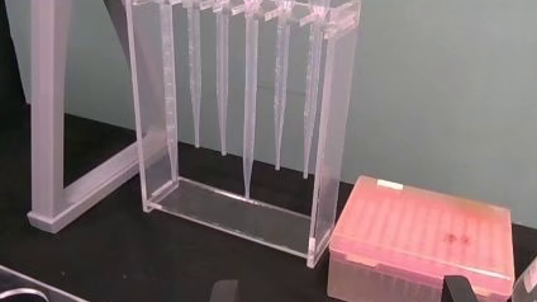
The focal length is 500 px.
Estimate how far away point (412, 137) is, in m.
0.766
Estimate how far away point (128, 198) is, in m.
0.440
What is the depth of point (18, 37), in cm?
89.5
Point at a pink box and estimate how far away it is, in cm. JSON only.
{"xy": [400, 239], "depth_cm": 33.2}
